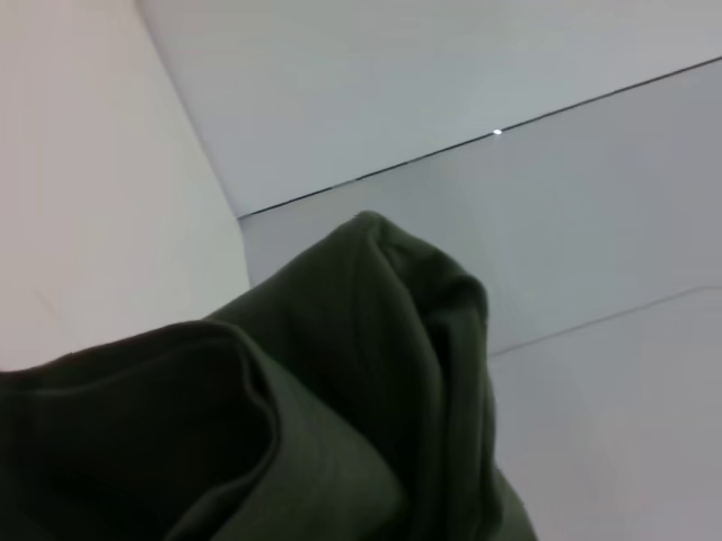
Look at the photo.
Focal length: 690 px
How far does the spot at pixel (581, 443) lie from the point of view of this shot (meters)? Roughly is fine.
That's 0.78m.

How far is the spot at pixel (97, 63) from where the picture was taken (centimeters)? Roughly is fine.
I'd estimate 61cm.

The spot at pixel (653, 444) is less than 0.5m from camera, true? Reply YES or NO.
NO

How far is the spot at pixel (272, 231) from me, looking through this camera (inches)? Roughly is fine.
I'd say 43in.

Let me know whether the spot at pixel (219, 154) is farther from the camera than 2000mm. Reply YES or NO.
NO

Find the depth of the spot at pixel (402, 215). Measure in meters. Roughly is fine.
Close to 1.04m.

